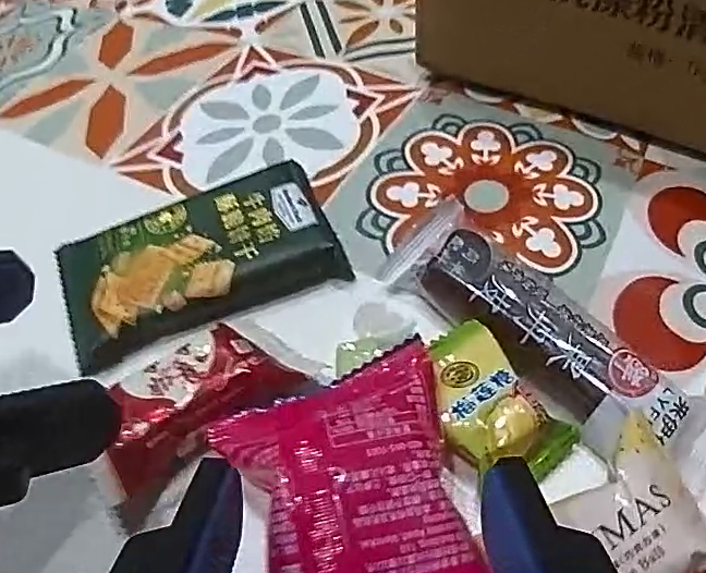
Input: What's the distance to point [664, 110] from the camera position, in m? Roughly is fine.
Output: 0.22 m
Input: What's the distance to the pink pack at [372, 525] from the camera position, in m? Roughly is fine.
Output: 0.13 m
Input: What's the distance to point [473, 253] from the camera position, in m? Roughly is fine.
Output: 0.18 m
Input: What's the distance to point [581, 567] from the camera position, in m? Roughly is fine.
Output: 0.09 m
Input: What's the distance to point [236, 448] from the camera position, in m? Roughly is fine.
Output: 0.15 m
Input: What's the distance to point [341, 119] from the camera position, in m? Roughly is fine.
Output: 0.26 m
